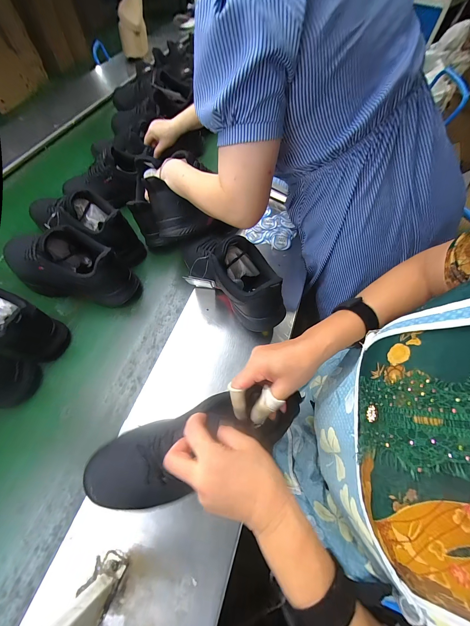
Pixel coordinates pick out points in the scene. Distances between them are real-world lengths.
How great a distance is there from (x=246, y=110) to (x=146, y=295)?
16.22 inches

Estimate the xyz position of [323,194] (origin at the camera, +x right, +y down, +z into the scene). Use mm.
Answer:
(157, -211, 434)

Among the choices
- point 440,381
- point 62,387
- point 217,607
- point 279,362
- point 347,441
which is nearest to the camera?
point 440,381

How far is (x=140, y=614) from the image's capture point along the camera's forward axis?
0.318 meters

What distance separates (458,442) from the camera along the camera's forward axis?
0.482ft

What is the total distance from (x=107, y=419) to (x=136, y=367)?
102 millimetres

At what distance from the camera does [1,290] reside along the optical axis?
1.495ft

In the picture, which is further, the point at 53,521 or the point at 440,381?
the point at 53,521

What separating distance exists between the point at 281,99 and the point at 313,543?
476 mm

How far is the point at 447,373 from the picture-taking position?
0.544 feet

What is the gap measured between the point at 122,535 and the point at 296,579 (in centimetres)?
28.8

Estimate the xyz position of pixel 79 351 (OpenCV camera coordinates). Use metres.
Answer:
(-0.335, 0.082, 0.519)

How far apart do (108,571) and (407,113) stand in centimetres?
79.7

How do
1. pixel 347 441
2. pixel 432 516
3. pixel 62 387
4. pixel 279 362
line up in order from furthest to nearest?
pixel 62 387 > pixel 279 362 > pixel 347 441 > pixel 432 516

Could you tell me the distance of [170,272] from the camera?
0.605 metres

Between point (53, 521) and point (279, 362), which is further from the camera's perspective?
point (53, 521)

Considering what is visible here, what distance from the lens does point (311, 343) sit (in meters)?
0.293

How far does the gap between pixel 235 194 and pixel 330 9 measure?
212mm

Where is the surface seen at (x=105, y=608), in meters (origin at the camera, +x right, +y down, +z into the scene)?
(-0.169, 0.385, 0.319)

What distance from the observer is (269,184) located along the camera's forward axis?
0.366 meters

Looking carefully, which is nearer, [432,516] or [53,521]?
[432,516]

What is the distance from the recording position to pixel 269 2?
0.251m

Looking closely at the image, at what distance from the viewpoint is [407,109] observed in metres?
0.373
